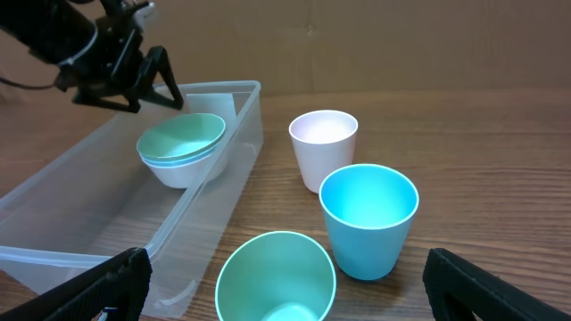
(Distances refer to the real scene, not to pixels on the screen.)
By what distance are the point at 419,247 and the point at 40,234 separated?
1.234ft

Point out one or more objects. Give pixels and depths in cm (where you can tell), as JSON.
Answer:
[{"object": "container", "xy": [210, 209], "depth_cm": 27.9}, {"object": "bowls", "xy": [183, 147]}, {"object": "green cup", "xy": [275, 276], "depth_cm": 22.6}]

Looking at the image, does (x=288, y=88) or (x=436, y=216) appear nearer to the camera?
(x=436, y=216)

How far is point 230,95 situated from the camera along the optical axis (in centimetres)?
44.6

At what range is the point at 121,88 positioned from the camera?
1.003ft

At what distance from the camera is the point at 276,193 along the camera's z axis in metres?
0.372

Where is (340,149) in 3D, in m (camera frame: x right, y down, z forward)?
(0.062, -0.011, 0.311)

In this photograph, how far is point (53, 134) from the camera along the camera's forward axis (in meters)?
0.626

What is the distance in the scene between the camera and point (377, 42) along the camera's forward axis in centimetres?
53.6

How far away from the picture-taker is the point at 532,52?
492mm

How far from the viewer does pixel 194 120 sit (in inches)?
17.41

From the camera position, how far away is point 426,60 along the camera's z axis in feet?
1.757

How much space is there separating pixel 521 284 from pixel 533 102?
14.86 inches

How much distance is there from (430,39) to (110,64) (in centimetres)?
50.7

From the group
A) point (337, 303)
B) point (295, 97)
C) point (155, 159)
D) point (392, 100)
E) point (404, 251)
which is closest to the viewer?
point (337, 303)

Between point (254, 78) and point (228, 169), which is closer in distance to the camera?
point (228, 169)

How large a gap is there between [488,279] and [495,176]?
0.343 m

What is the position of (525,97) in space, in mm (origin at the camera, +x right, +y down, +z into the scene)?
(416, -106, 491)
